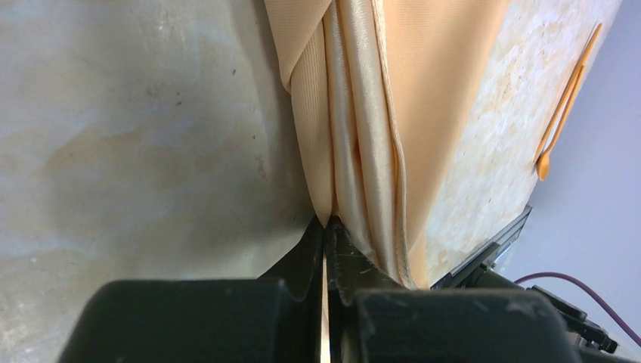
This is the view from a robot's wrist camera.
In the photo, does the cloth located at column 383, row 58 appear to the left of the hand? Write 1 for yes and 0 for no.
0

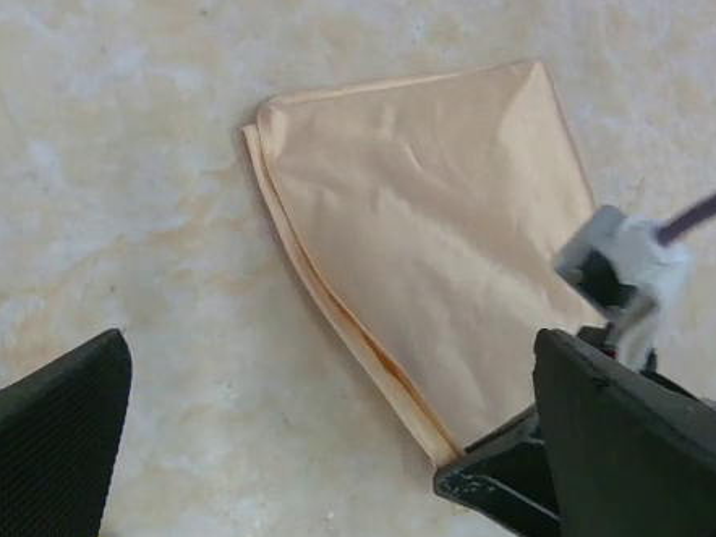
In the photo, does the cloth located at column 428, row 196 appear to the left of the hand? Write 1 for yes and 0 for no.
0

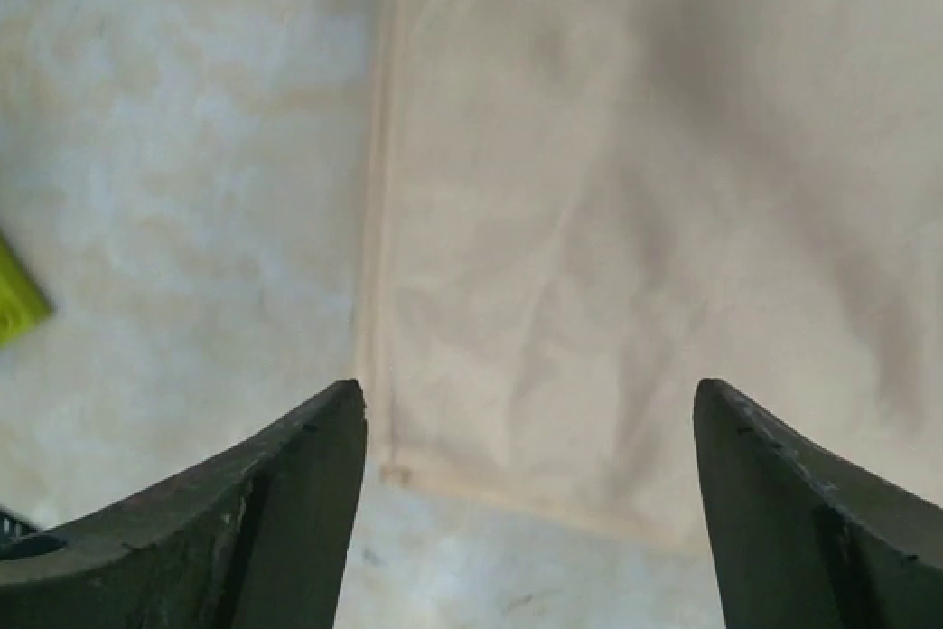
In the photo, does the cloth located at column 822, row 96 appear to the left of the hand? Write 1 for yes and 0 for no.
0

